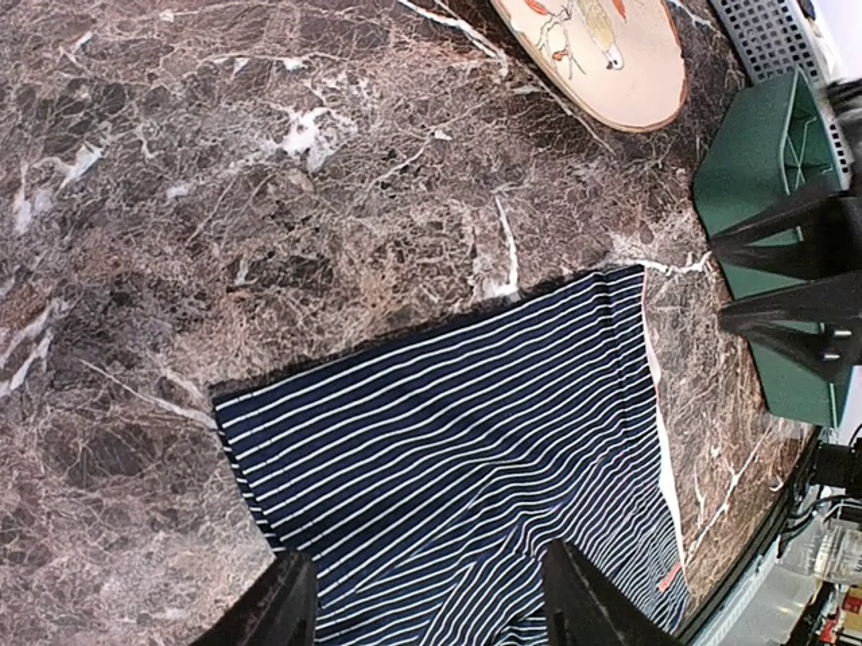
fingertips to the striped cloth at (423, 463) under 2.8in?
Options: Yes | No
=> No
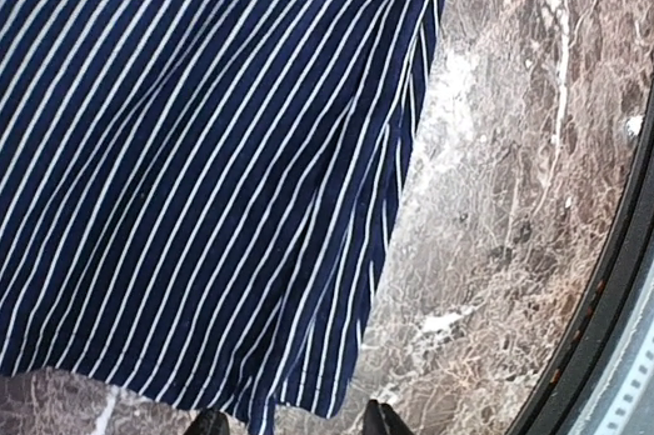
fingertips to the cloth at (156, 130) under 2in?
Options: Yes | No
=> No
